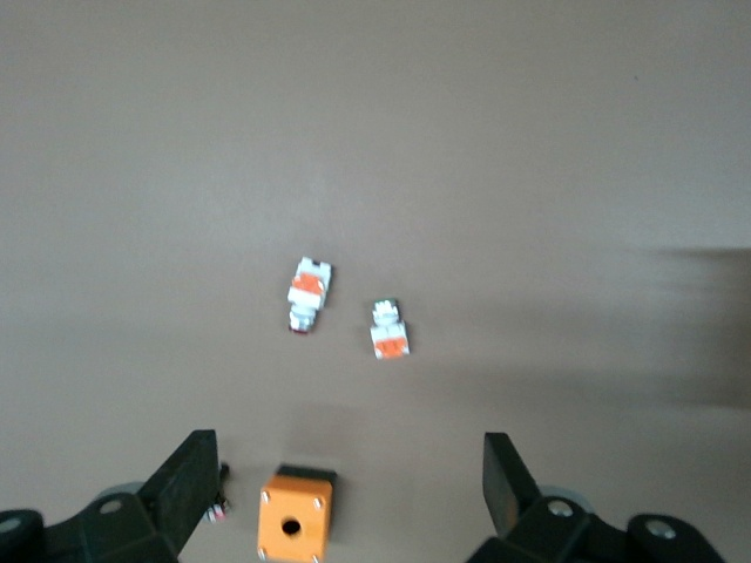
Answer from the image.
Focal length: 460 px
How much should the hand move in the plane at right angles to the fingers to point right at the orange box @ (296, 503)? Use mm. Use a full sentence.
Relative to where the gripper currently aims, the orange box lies 79mm to the left and 197mm down.
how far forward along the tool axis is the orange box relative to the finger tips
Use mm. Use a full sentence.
Counting only the direction the gripper points, the orange box is ahead of the jaw tips by 303mm.
